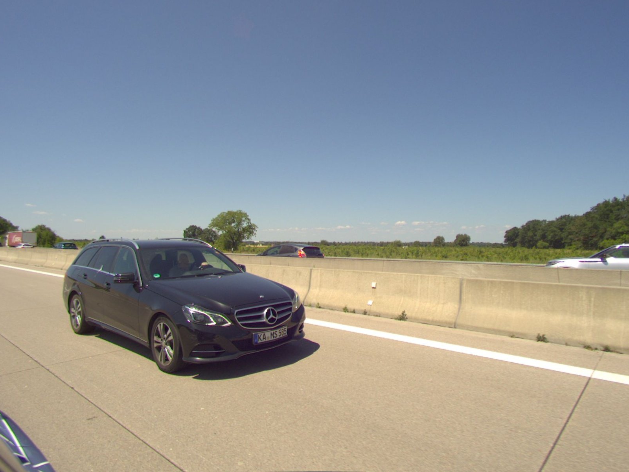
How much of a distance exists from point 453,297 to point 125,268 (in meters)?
5.93

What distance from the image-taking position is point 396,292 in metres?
7.42

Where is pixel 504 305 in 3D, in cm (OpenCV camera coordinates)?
(299, 105, 611)

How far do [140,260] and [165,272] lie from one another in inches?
48.5

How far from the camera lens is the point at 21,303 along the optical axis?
9.63 m

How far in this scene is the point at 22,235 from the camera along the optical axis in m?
79.0

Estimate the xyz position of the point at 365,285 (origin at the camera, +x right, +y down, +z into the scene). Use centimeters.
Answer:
(103, 98, 792)

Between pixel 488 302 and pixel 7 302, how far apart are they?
36.3 feet

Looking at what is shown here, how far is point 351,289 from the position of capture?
26.6 ft

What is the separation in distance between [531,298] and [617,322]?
1.05 metres

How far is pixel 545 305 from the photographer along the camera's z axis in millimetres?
5739

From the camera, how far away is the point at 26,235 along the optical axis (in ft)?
259

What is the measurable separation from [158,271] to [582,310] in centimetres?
695

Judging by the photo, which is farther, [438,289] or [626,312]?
[438,289]

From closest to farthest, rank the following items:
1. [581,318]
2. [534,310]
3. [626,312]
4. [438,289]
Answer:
1. [626,312]
2. [581,318]
3. [534,310]
4. [438,289]

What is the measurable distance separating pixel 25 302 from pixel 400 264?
9336 millimetres

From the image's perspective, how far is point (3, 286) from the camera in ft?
44.1

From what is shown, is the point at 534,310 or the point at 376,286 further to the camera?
the point at 376,286

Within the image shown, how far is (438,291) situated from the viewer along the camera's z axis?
684 centimetres

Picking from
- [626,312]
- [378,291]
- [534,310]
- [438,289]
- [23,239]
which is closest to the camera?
[626,312]

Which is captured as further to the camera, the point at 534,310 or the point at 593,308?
the point at 534,310

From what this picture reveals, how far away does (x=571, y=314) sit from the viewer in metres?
5.50

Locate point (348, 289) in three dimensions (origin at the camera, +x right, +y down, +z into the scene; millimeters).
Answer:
(718, 1077, 8107)
